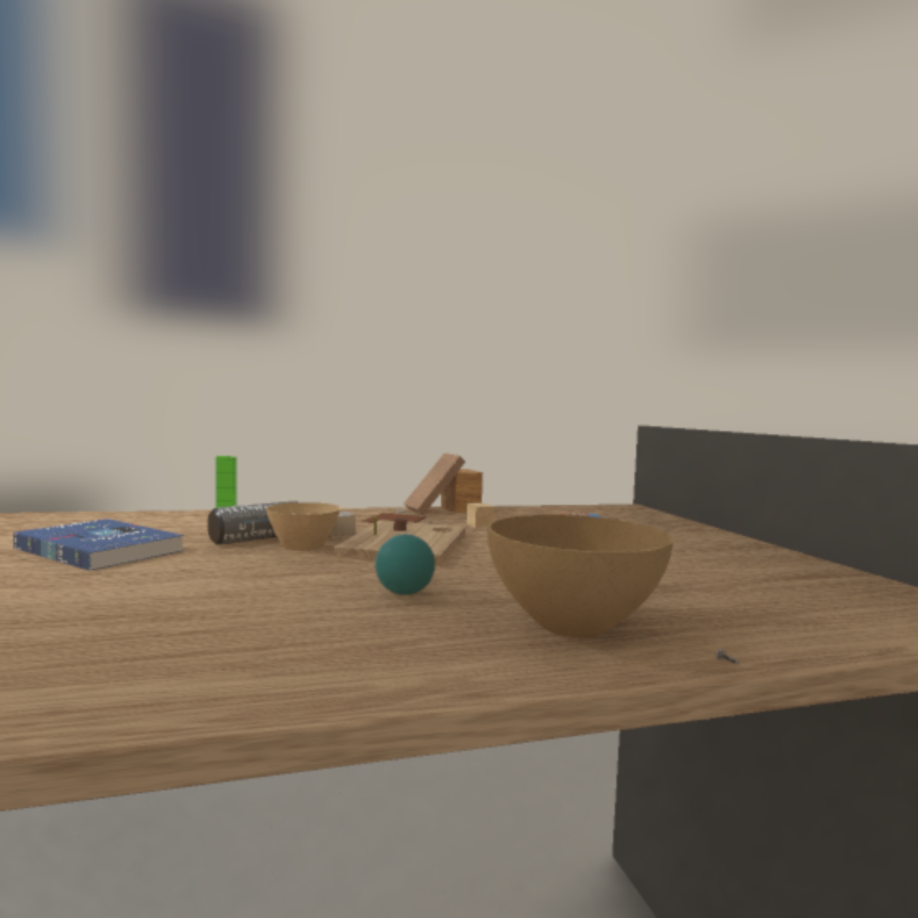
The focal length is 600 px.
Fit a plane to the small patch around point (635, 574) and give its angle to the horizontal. 76 deg
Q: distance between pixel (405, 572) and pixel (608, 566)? 22.8cm
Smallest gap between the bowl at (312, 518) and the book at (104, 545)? 11.1cm
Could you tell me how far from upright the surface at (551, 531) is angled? 13 deg
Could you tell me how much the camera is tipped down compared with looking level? 5 deg
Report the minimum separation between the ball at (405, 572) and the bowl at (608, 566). 8.0cm
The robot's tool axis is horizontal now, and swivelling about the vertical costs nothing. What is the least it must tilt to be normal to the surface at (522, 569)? 17 deg
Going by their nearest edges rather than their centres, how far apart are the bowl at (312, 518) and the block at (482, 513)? 25.8cm
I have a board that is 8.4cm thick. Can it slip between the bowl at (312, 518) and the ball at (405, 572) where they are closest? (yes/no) Yes
